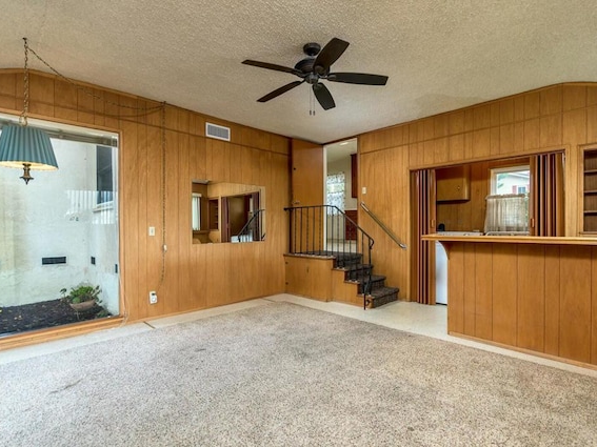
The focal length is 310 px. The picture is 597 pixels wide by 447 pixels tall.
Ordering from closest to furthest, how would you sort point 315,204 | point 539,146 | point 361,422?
point 361,422, point 539,146, point 315,204

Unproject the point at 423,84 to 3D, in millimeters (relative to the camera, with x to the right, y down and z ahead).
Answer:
(1548, -1721, 3874)

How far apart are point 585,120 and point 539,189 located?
909 mm

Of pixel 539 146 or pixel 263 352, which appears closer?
pixel 263 352

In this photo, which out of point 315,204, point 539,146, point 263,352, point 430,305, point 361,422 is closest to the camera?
point 361,422

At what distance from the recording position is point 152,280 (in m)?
4.34

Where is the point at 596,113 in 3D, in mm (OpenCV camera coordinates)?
(3484, -1295, 3696)

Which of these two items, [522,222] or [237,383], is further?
[522,222]

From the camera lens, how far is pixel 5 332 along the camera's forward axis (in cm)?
342

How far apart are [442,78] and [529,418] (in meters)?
3.42

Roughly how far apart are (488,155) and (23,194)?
633cm

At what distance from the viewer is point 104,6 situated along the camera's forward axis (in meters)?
2.38

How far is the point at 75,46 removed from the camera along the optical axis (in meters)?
2.93

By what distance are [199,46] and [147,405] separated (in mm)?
3098

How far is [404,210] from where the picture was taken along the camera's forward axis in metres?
5.40

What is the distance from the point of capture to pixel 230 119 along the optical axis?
5.13m

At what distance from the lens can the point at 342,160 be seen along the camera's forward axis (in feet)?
28.1

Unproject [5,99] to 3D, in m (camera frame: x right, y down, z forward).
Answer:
(-3.15, -1.34, 3.30)

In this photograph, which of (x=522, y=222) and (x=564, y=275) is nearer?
(x=564, y=275)

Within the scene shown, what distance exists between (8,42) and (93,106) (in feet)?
3.53

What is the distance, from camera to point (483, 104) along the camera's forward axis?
4.50 m

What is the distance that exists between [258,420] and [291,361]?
905 mm

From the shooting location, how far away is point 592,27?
268 centimetres
